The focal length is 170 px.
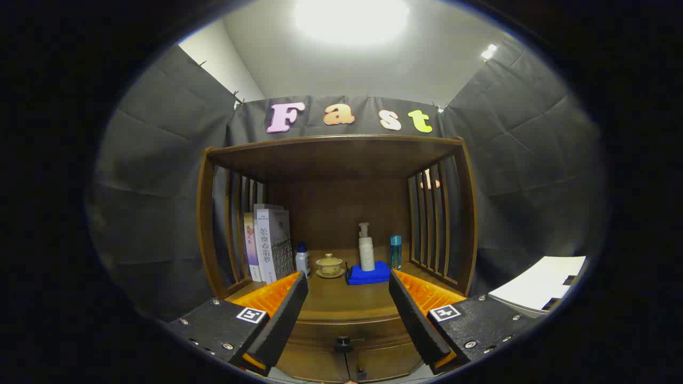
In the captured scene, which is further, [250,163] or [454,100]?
[454,100]

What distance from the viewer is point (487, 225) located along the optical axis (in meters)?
0.795

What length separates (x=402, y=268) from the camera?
1.733 feet

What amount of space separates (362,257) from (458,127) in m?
1.356

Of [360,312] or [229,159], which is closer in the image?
[360,312]

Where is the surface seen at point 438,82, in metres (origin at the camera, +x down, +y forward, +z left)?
(-1.949, 1.693, -1.349)

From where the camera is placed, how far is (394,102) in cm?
130.8

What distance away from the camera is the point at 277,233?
445 millimetres

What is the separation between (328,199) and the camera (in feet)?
2.031

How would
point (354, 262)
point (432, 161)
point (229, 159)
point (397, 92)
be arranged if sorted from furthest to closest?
point (397, 92)
point (354, 262)
point (432, 161)
point (229, 159)

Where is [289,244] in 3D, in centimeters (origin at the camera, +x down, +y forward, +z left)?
(16.8, 53.2, 18.5)

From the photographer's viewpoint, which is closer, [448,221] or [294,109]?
[448,221]

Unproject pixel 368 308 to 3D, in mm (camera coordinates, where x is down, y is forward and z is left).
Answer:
(263, 298, -47)

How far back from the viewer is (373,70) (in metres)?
1.775

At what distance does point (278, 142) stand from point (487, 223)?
3.757 feet

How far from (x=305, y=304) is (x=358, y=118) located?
1.391 meters

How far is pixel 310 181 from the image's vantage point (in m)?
0.617

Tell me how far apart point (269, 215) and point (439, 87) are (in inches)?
112.21

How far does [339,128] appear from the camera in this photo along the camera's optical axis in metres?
1.232

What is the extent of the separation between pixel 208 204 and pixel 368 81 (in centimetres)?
269.1

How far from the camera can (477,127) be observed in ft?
2.829

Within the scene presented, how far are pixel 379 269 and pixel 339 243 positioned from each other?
177 mm

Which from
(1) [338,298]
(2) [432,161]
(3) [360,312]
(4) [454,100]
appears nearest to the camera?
(3) [360,312]
